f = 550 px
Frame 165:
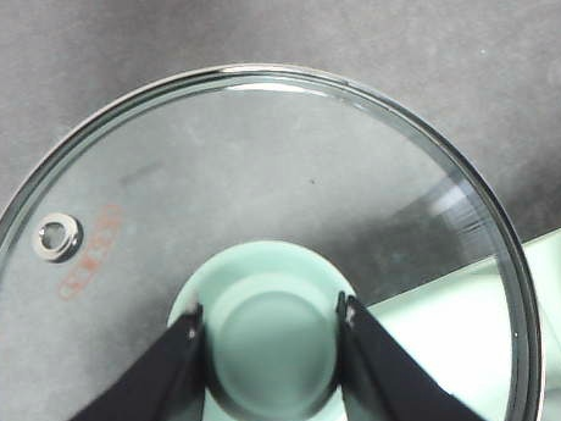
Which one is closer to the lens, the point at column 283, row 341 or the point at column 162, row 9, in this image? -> the point at column 283, row 341
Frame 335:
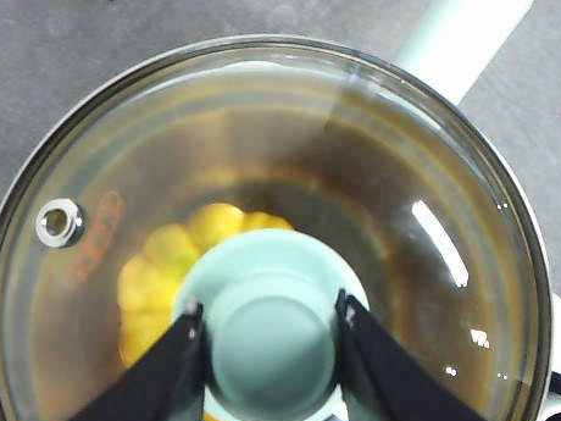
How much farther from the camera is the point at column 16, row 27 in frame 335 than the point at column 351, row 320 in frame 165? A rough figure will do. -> 0.20 meters
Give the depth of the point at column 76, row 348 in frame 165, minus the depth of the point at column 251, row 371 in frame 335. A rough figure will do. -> 0.24 meters
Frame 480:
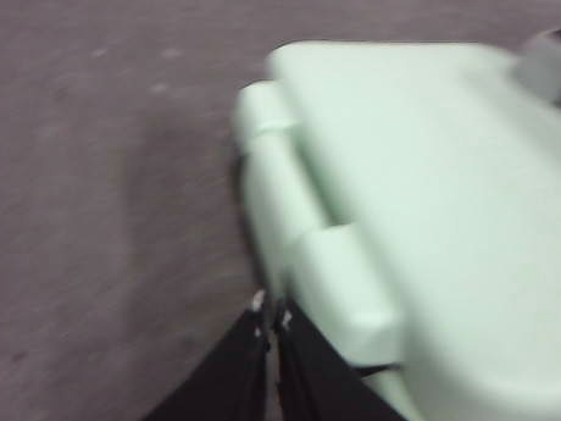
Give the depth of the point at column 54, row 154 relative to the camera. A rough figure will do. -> roughly 0.36 meters
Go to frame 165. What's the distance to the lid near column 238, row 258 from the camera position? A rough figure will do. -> roughly 0.11 meters
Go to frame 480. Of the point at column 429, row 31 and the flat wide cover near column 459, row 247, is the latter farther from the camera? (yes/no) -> no
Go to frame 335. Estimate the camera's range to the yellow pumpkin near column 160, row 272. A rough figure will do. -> roughly 0.16 meters
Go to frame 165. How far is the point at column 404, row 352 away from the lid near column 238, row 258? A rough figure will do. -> roughly 0.04 meters
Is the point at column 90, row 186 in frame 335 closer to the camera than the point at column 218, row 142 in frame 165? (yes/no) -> yes
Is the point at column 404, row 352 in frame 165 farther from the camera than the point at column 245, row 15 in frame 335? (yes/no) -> no
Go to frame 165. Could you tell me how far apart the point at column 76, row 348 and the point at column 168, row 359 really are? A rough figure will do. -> roughly 0.27 meters
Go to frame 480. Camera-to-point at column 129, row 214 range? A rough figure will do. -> roughly 0.33 meters
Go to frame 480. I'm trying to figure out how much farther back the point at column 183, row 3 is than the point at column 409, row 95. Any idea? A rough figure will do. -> roughly 0.32 meters
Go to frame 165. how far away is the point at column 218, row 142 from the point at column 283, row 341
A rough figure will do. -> roughly 0.27 meters
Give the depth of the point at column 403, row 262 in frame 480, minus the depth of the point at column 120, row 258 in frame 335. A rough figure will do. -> 0.04 meters
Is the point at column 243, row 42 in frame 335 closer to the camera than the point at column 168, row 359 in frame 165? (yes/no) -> no
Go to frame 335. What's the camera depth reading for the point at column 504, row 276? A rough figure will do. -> roughly 0.16 meters
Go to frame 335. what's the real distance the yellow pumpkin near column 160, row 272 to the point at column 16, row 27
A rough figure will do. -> roughly 0.22 meters
